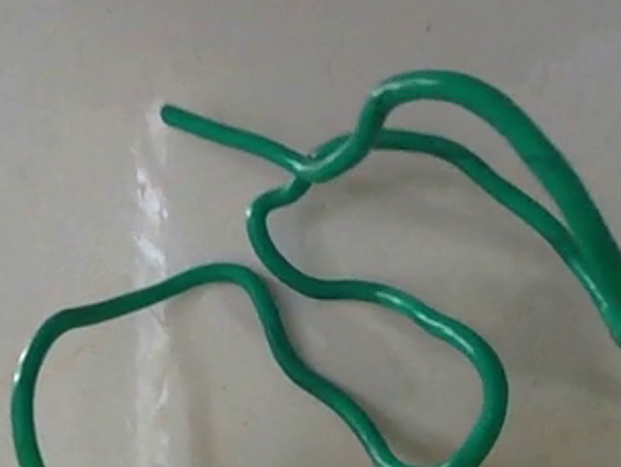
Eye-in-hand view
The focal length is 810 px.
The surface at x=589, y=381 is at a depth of 3.8 in.
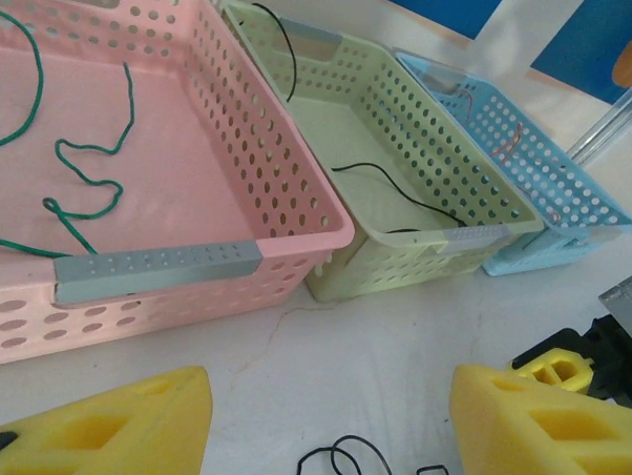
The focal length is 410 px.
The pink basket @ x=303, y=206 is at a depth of 10.2 in.
